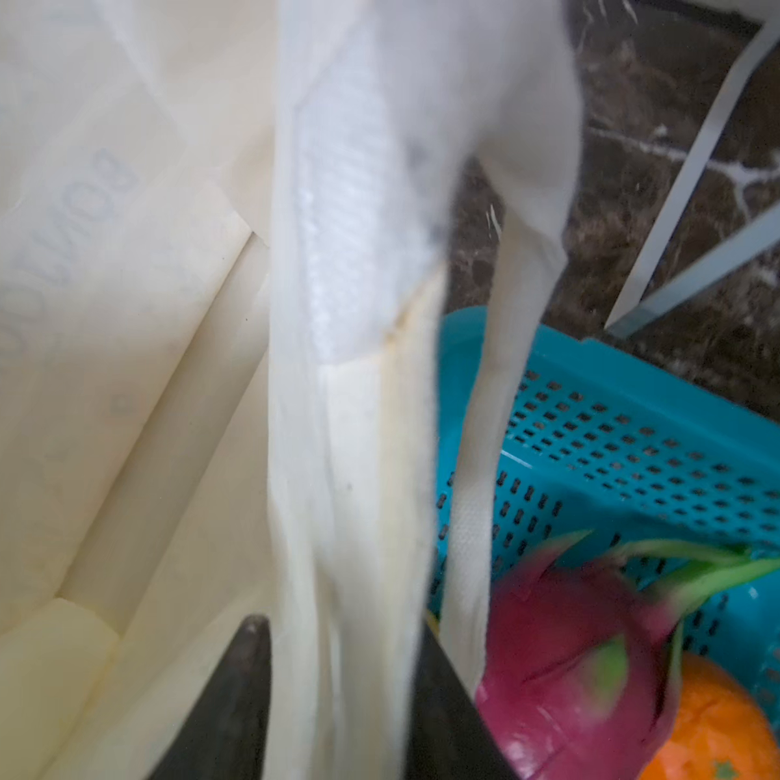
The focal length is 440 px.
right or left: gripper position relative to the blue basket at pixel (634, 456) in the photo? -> left
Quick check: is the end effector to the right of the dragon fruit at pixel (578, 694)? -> nope
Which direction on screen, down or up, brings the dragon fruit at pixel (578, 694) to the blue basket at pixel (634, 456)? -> up
